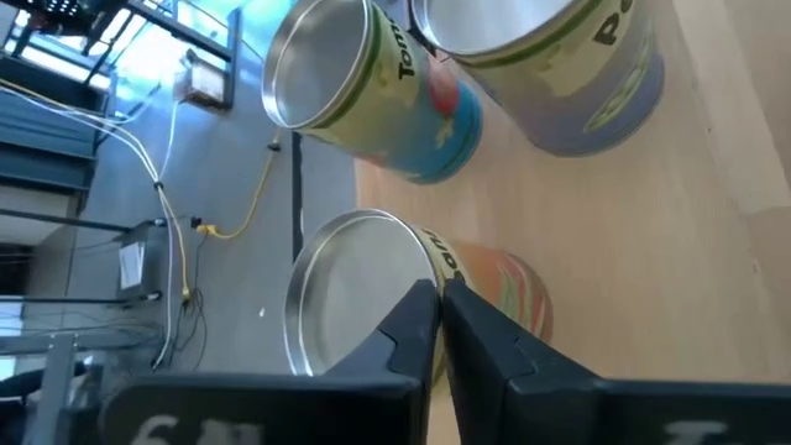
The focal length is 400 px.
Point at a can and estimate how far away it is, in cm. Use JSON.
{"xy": [359, 90], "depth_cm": 15.4}
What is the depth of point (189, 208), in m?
2.58
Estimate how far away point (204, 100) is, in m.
2.57
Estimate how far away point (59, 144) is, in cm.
376.1
